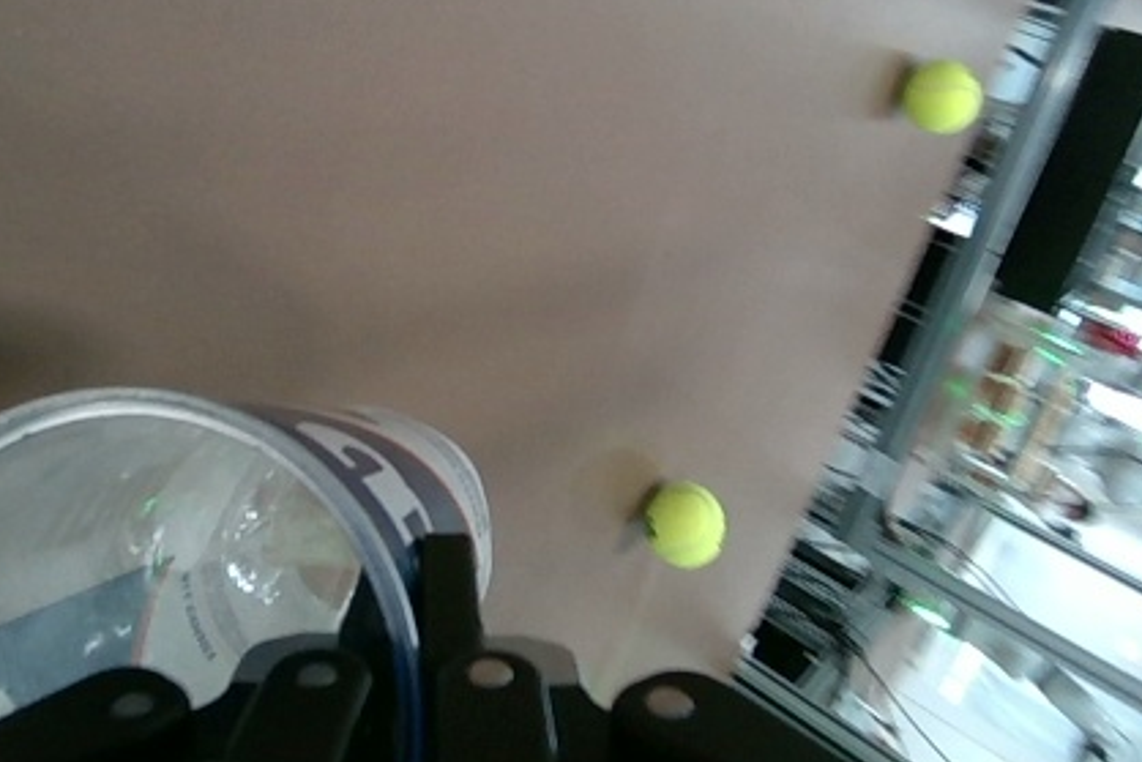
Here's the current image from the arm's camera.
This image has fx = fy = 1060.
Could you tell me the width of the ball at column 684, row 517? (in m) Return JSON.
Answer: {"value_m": 0.06}
